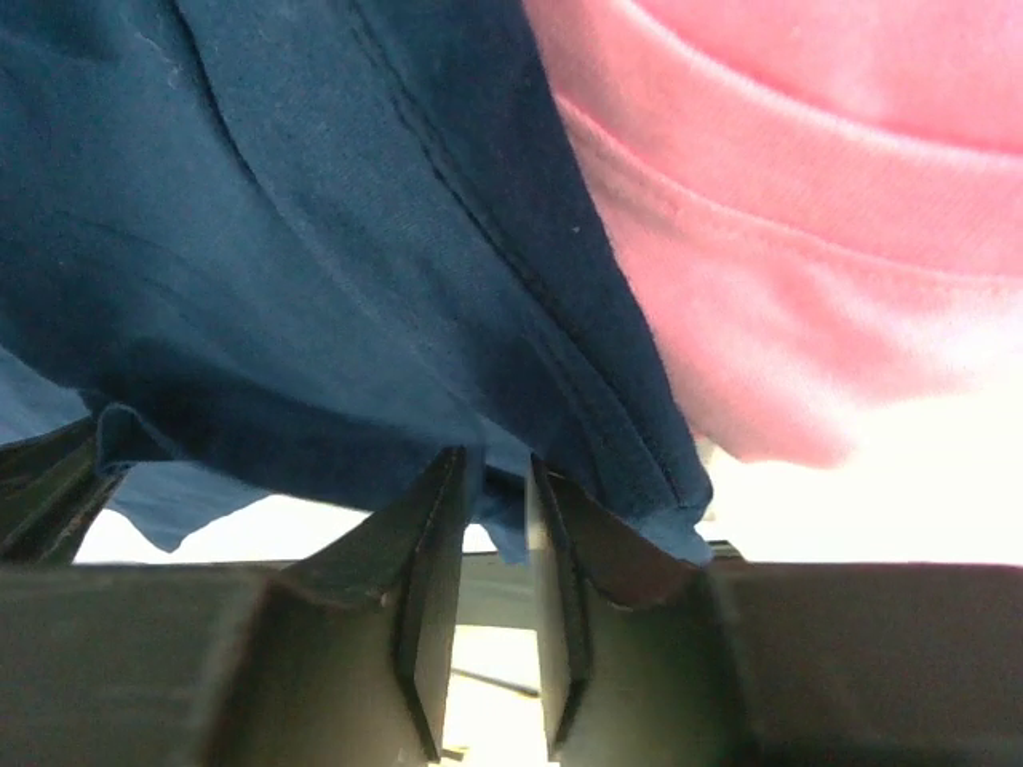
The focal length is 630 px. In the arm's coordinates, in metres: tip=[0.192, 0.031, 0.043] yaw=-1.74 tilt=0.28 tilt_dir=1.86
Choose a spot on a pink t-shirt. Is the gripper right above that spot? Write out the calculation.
Pink t-shirt: pixel (801, 163)
Where the gripper would land: (500, 443)
Gap right in the picture ~ 0.036 m
Gap up in the picture ~ 0.090 m
Picture right, in the arm's axes = (cos(yaw), sin(yaw)) = (cos(-1.74), sin(-1.74)) = (-0.168, -0.986)
Picture up, in the arm's axes = (-sin(yaw), cos(yaw)) = (0.986, -0.168)
Move = gap right * picture right + gap up * picture up = 0.036 * (-0.168, -0.986) + 0.090 * (0.986, -0.168) = (0.083, -0.051) m
New position = tip + move = (0.192, 0.031) + (0.083, -0.051) = (0.275, -0.020) m
Length of the move = sqrt(0.083**2 + (-0.051)**2) = 0.097 m
Lined up (within 0.02 m)? 0.097 >= 0.02, so no
